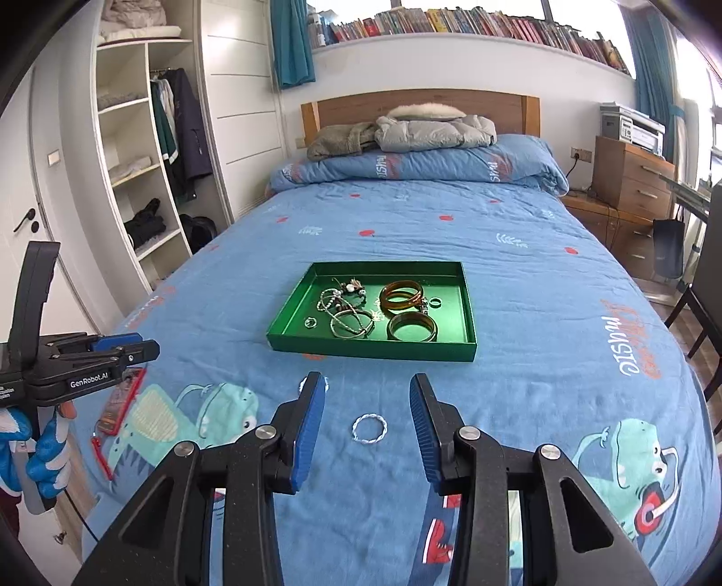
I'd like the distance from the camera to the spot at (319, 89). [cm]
I'd say 146.3 centimeters.

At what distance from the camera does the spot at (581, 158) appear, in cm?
It's 124.0 centimeters away.

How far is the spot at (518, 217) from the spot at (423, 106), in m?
roughly 0.877 meters

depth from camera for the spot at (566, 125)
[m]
Depth: 1.150 meters.

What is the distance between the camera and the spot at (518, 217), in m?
Maybe 0.780 meters.

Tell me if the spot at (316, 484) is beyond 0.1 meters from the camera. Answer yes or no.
yes

